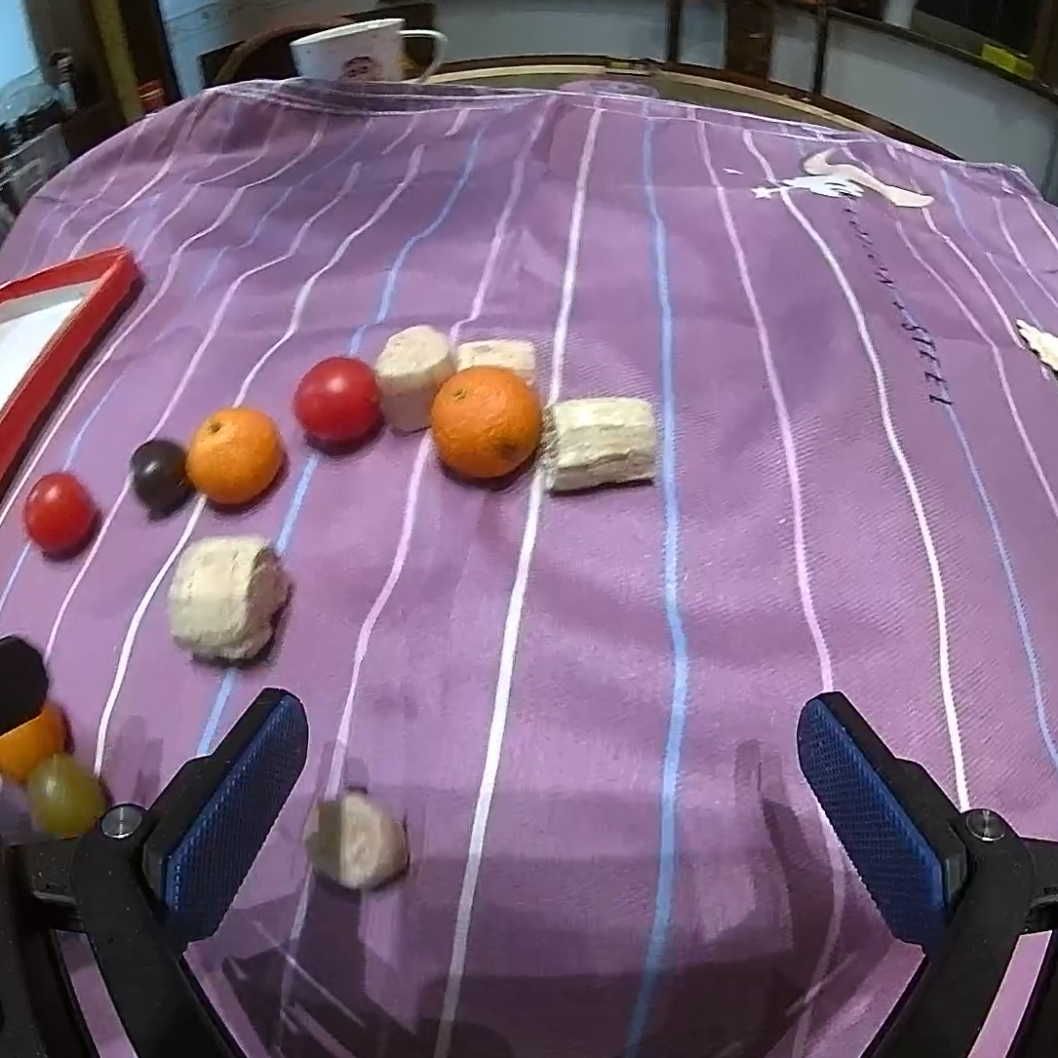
Question: Is the fruit at x=488, y=418 narrow enough for a 0.06 m grip?
Answer: Yes

Question: Where is the purple cloth at x=628, y=916 relative to the white mug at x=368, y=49 in the image, left or right?
Answer: right

Question: Vertically in the image, from the white mug to the purple cloth at x=628, y=916: up or down?
Answer: down

